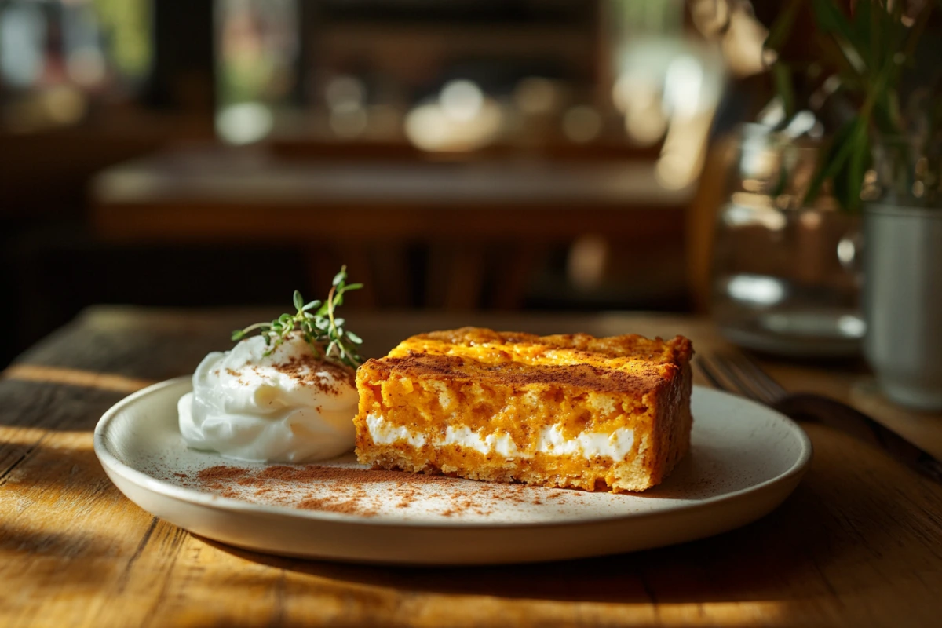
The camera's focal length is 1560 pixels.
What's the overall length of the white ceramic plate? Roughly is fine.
205 mm
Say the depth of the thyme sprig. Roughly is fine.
556 mm
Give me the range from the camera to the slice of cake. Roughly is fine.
504 mm
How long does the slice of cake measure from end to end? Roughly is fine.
107 mm
